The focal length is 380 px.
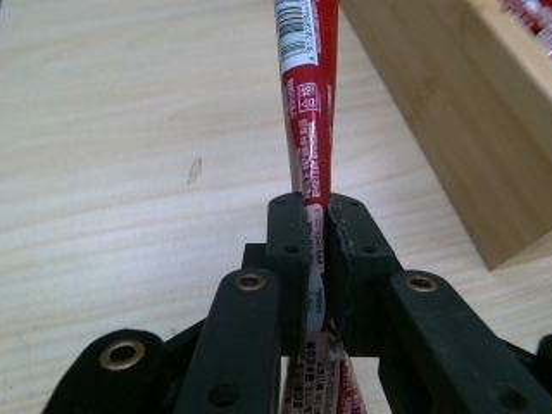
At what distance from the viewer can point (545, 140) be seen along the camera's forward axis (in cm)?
12.5

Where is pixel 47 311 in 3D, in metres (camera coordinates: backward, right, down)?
(-0.159, -0.097, 0.044)

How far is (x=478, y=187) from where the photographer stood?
0.164 metres

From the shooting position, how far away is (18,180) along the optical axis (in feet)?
0.627

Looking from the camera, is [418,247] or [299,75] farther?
[418,247]

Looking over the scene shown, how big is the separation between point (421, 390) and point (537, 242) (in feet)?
0.349

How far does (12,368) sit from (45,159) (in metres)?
0.103

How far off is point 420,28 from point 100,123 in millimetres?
175

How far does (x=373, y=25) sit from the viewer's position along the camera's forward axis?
8.83 inches

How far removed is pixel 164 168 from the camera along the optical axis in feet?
0.640

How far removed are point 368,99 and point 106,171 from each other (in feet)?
0.497

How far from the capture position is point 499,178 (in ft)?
0.491

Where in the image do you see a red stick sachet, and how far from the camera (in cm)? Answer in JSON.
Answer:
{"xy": [307, 104], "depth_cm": 10.4}

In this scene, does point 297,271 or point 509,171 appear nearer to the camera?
point 297,271

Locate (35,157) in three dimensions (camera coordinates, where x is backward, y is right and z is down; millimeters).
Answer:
(-198, -127, -26)

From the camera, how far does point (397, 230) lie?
7.02 inches

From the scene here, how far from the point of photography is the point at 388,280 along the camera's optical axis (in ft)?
0.241

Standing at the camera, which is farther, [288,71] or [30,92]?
[30,92]
